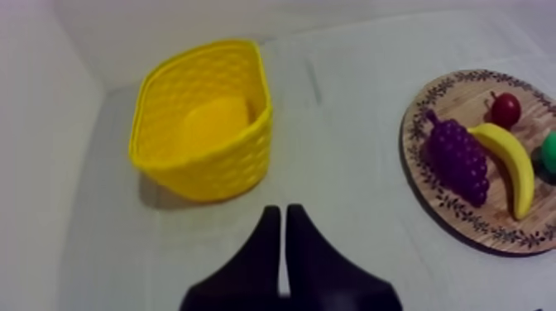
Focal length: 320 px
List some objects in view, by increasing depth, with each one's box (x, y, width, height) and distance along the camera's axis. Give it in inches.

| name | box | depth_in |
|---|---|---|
| green fruit | [541, 132, 15, 42] | 12.5 |
| purple grape bunch | [426, 110, 64, 98] | 13.5 |
| yellow banana | [467, 123, 67, 97] | 14.0 |
| red cherry | [491, 92, 30, 38] | 14.7 |
| round wooden plate | [401, 69, 155, 186] | 17.6 |
| yellow basket | [129, 40, 142, 162] | 20.4 |

